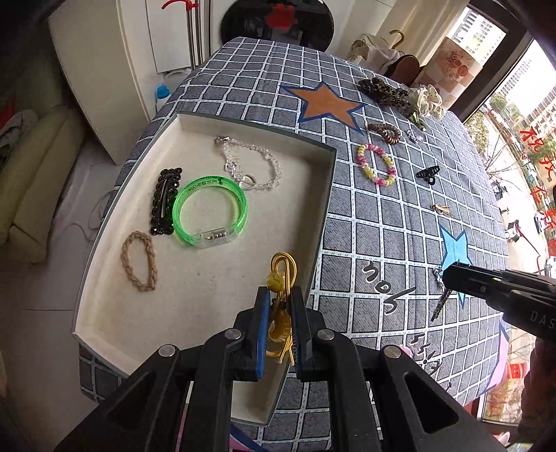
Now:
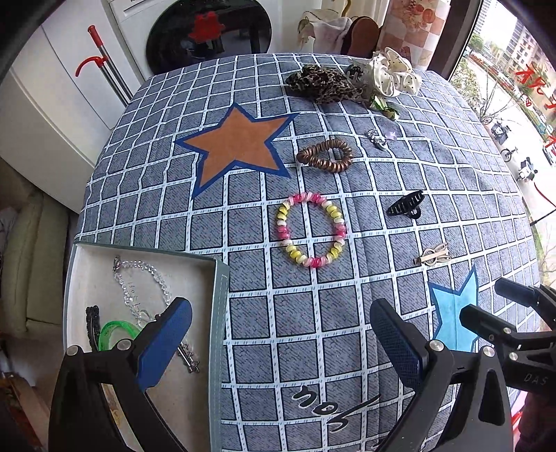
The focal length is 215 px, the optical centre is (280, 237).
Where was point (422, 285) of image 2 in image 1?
[435, 222]
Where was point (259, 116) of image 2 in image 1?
[341, 96]
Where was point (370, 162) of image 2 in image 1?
[408, 146]
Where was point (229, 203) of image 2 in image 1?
[326, 134]
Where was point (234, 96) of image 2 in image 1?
[321, 76]
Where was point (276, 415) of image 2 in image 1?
[349, 286]
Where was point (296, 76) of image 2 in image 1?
[369, 81]
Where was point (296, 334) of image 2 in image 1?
[368, 220]
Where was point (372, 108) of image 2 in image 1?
[410, 119]
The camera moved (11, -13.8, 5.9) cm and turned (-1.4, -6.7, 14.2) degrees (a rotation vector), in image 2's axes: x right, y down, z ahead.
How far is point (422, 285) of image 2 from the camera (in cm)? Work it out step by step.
Match in image 1: (435, 222)
Lens distortion: too large to triangulate
Depth ≈ 17.8 cm
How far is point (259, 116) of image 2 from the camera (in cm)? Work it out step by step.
Match in image 1: (341, 96)
Lens distortion: too large to triangulate
Depth ≈ 25.1 cm
